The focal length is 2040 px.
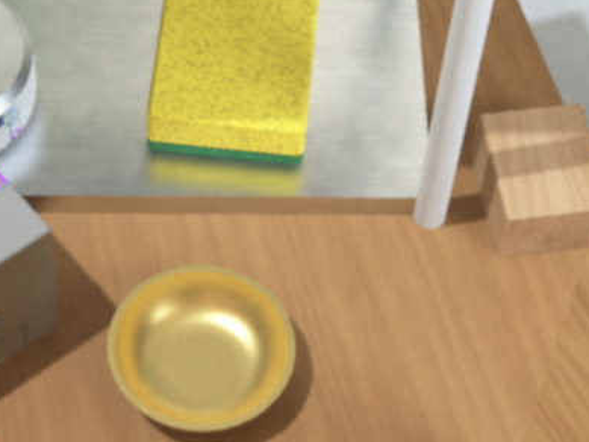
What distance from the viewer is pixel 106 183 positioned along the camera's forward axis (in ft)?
2.995

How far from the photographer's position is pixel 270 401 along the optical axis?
852mm

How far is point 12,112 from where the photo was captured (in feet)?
2.959

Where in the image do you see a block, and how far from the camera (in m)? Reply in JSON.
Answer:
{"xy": [538, 179], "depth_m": 0.906}

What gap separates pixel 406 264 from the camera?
0.917m

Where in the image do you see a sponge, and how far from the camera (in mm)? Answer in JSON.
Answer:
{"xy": [235, 47], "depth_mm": 924}

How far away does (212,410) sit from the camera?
866 millimetres

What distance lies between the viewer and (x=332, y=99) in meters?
0.945

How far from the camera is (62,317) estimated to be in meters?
0.892

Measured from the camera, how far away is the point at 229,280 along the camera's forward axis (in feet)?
2.904
